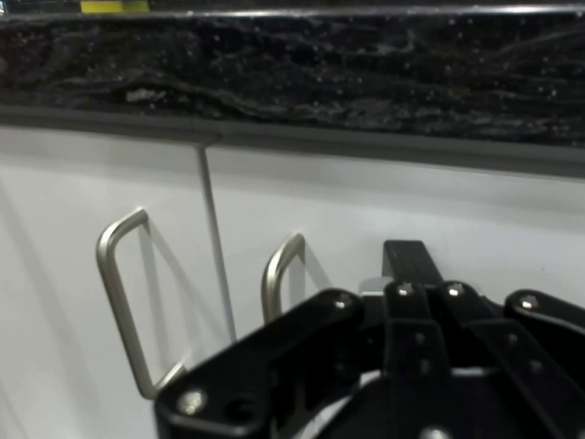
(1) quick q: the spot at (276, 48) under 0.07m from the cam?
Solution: no
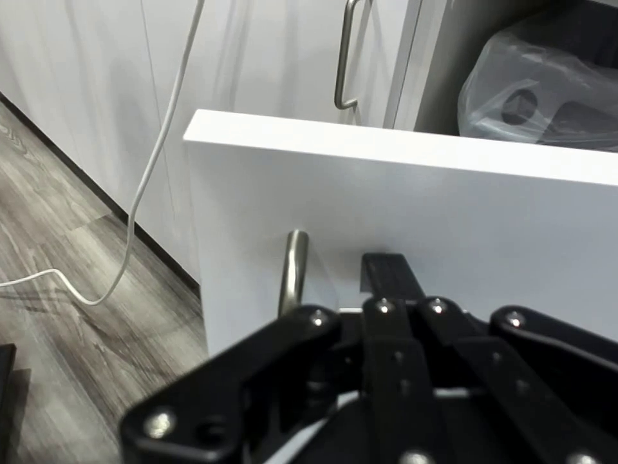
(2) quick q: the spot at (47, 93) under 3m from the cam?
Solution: yes
